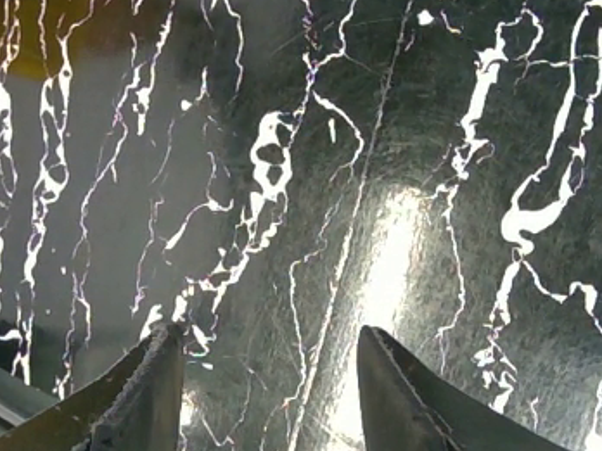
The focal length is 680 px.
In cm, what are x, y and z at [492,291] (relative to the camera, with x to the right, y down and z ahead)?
(8.1, 2.8, 29.0)

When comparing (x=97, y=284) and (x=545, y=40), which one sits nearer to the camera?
(x=545, y=40)

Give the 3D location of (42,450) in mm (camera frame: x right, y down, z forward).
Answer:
(-31, 27, 79)

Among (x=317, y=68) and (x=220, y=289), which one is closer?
(x=317, y=68)

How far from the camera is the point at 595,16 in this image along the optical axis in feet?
0.898

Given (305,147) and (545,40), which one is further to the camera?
(305,147)

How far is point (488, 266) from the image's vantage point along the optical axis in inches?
11.45

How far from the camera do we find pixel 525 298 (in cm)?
28.3

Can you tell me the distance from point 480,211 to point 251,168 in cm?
11.9

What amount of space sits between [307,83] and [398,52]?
0.158 ft

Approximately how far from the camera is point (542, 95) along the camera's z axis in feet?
0.926

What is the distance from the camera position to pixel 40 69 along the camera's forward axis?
1.402 ft

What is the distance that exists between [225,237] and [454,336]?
0.423 feet

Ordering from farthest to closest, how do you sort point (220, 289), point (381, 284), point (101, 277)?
point (101, 277) > point (220, 289) > point (381, 284)

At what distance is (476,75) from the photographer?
0.970ft

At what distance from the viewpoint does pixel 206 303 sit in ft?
1.185

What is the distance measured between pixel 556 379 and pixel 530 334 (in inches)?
0.81

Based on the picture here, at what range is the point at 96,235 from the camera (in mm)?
401

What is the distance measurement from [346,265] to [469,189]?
6.7cm

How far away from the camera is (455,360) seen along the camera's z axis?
0.296m

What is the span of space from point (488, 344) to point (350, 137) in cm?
11.3

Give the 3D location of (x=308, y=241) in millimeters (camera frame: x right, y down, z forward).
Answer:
(4, 8, 333)

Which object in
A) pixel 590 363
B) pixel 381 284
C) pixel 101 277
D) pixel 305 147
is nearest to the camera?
pixel 590 363
